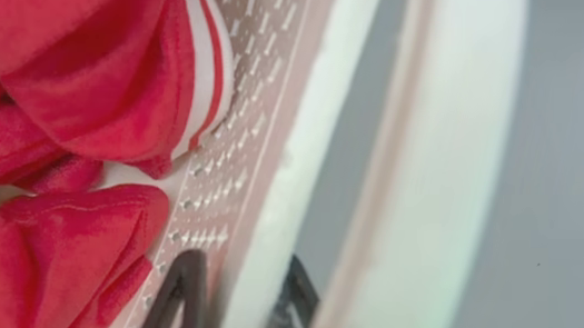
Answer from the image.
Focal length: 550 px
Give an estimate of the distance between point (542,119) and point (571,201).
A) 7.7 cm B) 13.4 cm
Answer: A
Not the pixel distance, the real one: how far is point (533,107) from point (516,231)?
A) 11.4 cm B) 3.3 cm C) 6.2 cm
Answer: A
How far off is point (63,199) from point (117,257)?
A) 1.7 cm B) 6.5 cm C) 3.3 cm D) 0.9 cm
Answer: C
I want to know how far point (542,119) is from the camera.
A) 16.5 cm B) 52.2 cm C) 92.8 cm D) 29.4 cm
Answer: B
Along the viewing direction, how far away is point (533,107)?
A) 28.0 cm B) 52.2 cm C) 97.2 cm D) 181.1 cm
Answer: B
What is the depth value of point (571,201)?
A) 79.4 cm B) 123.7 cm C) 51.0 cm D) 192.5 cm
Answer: C
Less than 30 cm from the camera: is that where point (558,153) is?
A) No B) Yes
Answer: A
